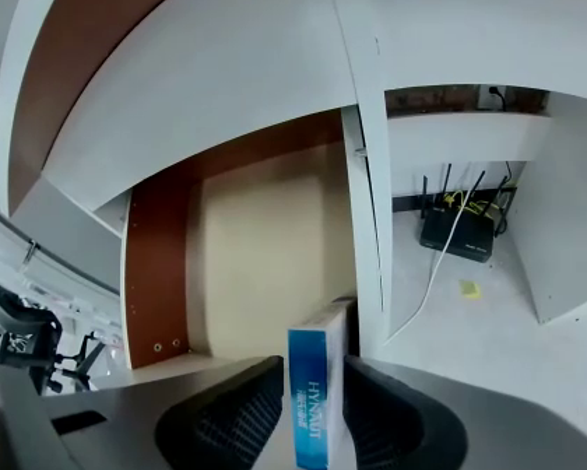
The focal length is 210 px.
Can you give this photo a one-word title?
Drawer

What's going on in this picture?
A gripper holds a blue and white box beside an open, empty drawer in a white piece of furniture, with a black device and cables on the right.

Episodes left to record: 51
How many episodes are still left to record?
There are 51 episodes left to record.

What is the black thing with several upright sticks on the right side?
A router with antennas

Give me the range from the camera to the spot @ (266, 241).
29.9cm

Checking: how far is pixel (187, 176) from my camera right now?
33.5cm

